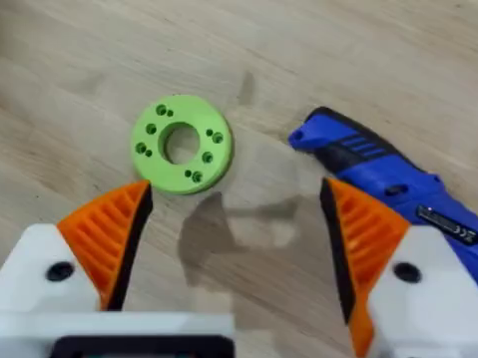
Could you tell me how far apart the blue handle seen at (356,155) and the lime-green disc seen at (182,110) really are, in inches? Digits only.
5.9

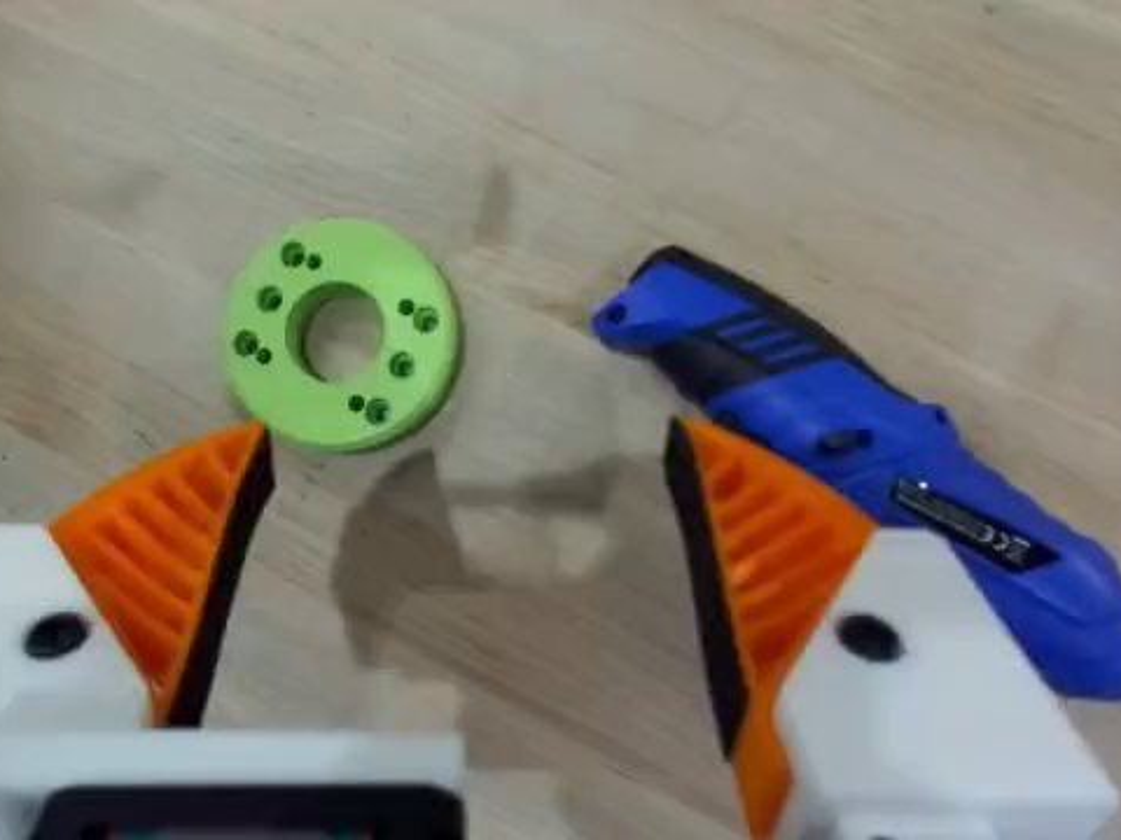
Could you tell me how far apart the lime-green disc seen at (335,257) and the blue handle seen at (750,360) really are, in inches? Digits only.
6.0

